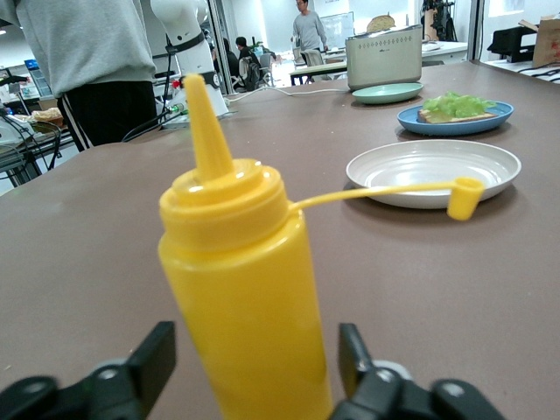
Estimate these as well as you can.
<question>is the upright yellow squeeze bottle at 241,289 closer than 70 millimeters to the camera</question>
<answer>no</answer>
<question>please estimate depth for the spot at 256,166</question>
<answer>It's about 99 millimeters away.</answer>
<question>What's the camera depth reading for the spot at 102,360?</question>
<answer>About 250 millimeters.</answer>
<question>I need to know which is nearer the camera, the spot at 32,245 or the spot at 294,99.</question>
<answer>Pretty sure it's the spot at 32,245.</answer>
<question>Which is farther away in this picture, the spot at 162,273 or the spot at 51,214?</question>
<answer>The spot at 51,214, I'd say.</answer>
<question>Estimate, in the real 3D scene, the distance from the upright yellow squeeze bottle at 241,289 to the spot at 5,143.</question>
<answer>1737 millimeters or so.</answer>
